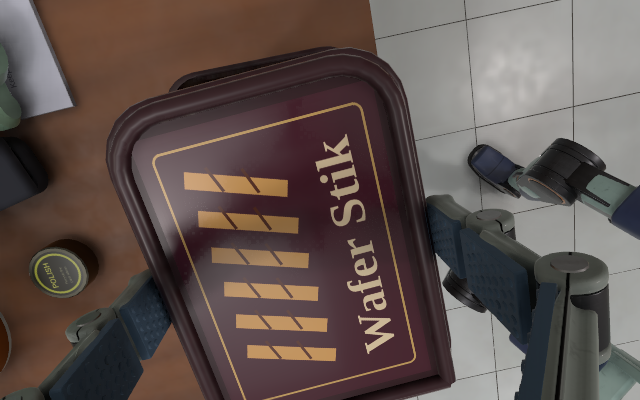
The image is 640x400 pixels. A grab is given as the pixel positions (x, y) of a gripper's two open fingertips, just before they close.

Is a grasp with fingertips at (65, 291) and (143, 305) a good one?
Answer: No

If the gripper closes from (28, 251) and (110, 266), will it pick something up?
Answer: Yes

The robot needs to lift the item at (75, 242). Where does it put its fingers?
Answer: [[38, 237], [97, 292]]

